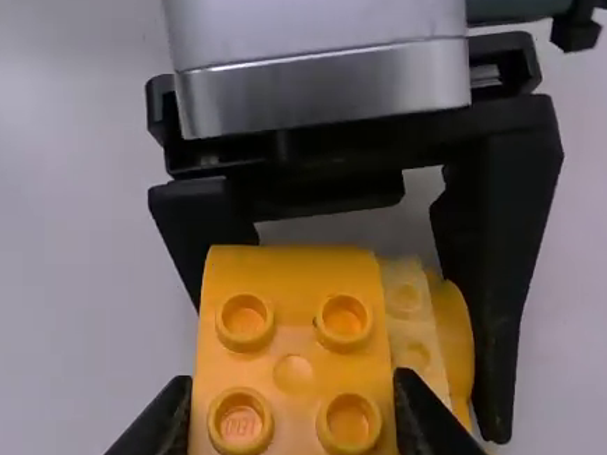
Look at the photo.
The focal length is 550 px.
From the camera, how far is pixel (473, 14)?
112 mm

Which is nearer to us in this shot, pixel (226, 341) or pixel (235, 162)?
pixel (226, 341)

The yellow block seen at (293, 373) vs pixel (70, 169): is the first one nearer the camera?
yes

What is the distance between the camera and pixel (480, 115)?
126 mm

How far does pixel (554, 150) lie from the point of view of this shot?
126 mm

What's the range from the camera to pixel (244, 292)?
92 mm

